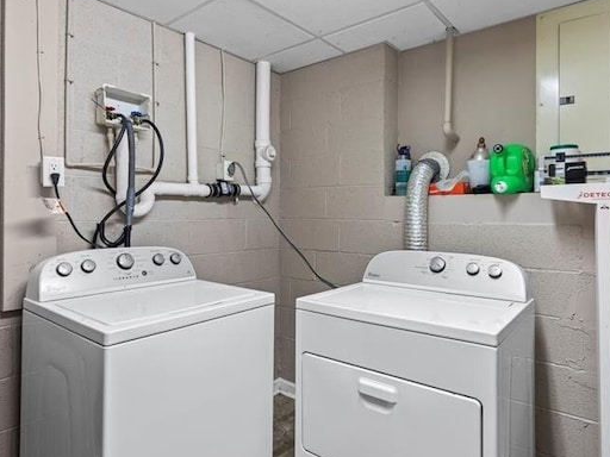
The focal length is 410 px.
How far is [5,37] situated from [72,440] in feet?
4.56

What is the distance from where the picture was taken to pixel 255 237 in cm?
249

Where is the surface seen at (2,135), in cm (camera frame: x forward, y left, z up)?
(146, 109, 34)

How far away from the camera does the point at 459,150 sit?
6.90 ft

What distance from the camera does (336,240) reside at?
2.38 m

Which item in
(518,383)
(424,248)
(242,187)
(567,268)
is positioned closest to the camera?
(518,383)

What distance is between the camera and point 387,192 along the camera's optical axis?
2.20 m

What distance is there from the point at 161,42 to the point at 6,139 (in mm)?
869

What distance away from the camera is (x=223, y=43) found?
218 centimetres

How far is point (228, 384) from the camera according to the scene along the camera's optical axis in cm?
132

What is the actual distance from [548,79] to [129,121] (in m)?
1.85

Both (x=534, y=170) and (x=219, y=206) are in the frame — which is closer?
(x=534, y=170)

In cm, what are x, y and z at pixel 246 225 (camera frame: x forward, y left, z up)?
(243, 35, 2)

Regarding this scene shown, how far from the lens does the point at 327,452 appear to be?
4.84 ft

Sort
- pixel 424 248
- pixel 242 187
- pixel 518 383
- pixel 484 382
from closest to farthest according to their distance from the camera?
pixel 484 382, pixel 518 383, pixel 424 248, pixel 242 187

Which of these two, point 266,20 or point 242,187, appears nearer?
point 266,20

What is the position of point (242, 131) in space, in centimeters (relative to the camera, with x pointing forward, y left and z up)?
(241, 37, 58)

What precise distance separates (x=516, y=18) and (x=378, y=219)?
1.15 metres

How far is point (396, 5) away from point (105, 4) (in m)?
1.28

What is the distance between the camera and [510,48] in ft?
6.37

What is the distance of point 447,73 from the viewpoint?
2071 millimetres

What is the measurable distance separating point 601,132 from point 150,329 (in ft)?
6.16

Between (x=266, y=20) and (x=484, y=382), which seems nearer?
(x=484, y=382)
